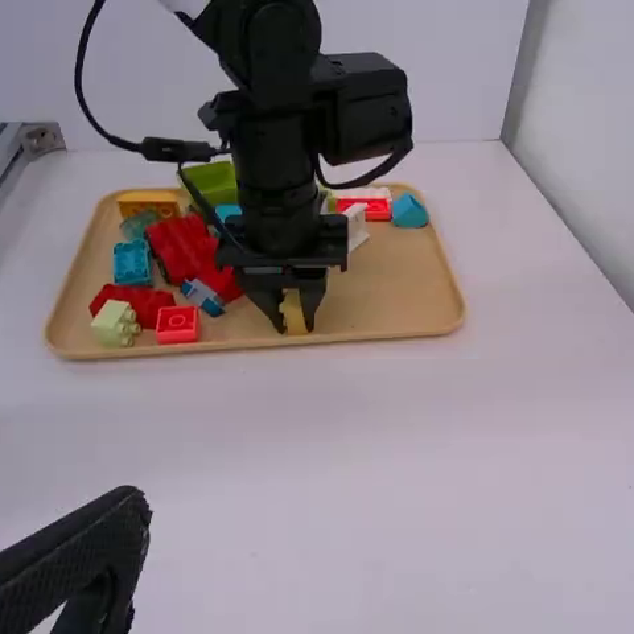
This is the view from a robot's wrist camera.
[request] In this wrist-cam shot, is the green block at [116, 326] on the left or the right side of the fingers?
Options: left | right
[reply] left
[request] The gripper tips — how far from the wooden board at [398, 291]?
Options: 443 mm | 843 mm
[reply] 443 mm
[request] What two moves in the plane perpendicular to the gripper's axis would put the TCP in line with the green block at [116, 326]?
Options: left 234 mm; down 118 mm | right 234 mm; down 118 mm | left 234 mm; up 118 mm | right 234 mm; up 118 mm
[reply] left 234 mm; down 118 mm
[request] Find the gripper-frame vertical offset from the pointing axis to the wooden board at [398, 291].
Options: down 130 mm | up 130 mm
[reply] down 130 mm
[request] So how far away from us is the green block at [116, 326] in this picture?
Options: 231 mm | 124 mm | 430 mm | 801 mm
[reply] 430 mm
